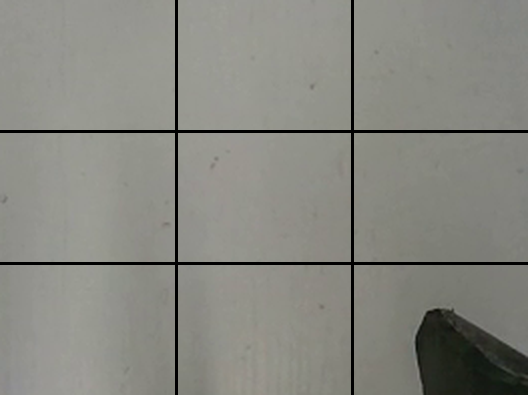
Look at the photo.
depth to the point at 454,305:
334 mm
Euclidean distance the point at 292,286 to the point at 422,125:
94 mm
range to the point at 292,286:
324 mm
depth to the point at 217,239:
324 mm
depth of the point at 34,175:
318 mm
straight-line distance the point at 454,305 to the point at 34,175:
183 mm
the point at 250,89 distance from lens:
344 mm
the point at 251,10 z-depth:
354 mm
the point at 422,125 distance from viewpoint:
353 mm
